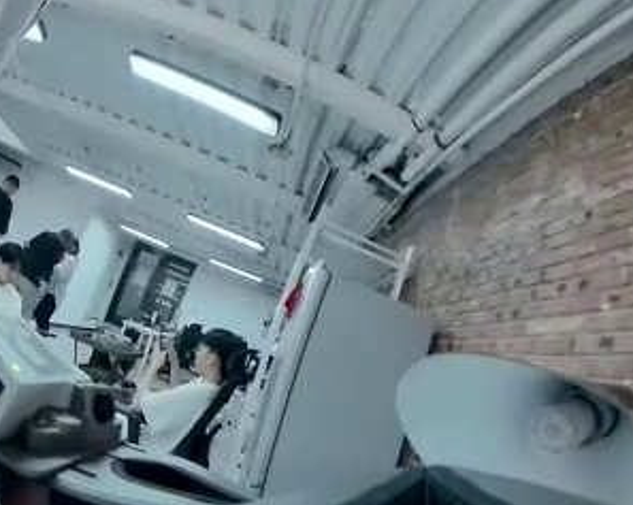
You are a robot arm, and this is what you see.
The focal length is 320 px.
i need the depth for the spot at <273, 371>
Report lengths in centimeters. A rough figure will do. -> 131 cm
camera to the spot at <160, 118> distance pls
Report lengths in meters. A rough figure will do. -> 3.55 m
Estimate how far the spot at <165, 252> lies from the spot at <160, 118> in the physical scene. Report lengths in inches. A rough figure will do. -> 125 in
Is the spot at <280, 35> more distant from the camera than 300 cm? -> no
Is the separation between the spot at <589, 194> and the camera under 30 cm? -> no
